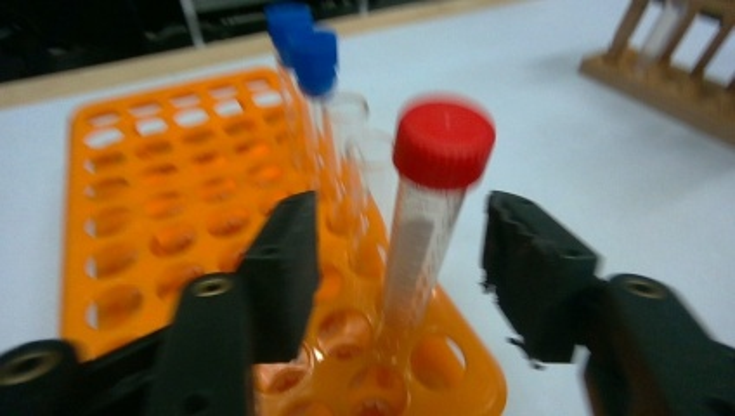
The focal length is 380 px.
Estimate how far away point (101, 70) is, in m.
0.39
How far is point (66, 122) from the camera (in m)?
0.29
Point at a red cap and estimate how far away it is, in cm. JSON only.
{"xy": [444, 136], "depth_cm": 7.6}
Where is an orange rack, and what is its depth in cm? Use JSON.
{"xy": [182, 169], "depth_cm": 18.4}
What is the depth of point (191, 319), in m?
0.06
